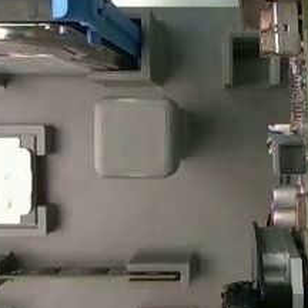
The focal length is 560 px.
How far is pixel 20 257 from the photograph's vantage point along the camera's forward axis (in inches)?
14.13

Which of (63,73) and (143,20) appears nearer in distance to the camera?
(143,20)

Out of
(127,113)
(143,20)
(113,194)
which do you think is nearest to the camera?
(127,113)

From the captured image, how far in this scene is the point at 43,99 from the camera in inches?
13.85

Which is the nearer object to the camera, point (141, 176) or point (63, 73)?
point (141, 176)

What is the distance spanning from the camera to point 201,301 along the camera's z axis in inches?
13.52

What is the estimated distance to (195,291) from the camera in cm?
34.4

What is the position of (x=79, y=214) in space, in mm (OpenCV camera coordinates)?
(-44, 37, 353)

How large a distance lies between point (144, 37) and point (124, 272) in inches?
5.25

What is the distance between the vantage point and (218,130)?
33.8 cm

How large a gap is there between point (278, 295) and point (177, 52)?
22.5 centimetres

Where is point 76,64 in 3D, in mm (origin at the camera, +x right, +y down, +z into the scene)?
(-37, -44, 285)

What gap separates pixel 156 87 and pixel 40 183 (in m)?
0.090

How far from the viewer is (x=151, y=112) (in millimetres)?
202

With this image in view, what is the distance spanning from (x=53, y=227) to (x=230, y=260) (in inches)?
4.28

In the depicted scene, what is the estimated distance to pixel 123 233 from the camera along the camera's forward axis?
35.0cm

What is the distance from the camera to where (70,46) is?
8.72 inches
